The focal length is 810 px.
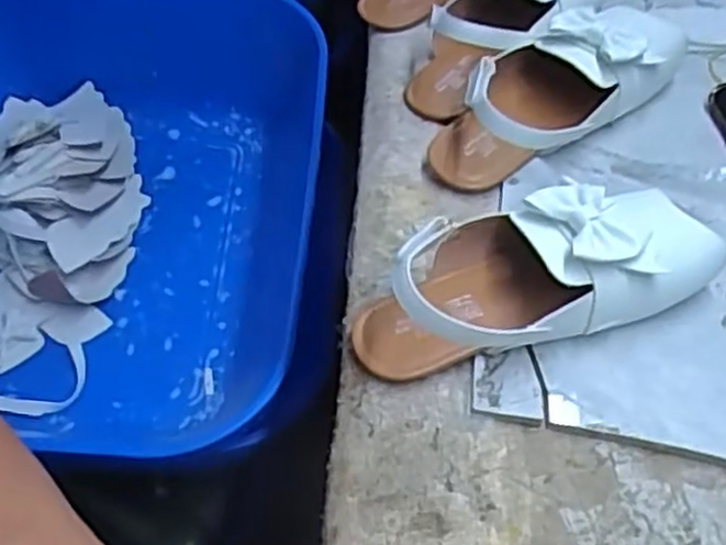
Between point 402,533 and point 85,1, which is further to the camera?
point 85,1

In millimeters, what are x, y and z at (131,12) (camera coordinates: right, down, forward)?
(-285, -320, 1000)

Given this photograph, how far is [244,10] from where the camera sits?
0.972 meters

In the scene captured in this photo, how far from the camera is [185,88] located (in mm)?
1050

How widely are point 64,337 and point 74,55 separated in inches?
14.67

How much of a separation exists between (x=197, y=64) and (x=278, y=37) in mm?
121

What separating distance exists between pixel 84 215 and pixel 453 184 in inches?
21.29

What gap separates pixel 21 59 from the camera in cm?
102.7

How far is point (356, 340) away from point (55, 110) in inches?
27.59

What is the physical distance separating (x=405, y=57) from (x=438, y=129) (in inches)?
3.74

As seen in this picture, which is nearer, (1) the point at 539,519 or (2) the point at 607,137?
(1) the point at 539,519

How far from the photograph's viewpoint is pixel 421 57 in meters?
0.640

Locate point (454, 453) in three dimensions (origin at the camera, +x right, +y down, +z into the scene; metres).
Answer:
(0.048, 0.095, 0.427)

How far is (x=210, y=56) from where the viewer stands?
1020 millimetres

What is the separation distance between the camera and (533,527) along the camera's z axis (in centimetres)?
40.2

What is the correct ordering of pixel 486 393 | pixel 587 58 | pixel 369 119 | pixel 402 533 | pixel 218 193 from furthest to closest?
pixel 218 193
pixel 369 119
pixel 587 58
pixel 486 393
pixel 402 533

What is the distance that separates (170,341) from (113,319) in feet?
0.236

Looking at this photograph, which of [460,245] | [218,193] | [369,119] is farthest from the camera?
[218,193]

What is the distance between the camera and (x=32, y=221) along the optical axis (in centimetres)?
90.4

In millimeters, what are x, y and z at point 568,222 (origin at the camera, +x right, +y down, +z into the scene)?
(111, -27, 443)

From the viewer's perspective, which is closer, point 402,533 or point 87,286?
point 402,533

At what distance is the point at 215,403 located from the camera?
87.4cm

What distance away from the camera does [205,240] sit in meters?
0.990
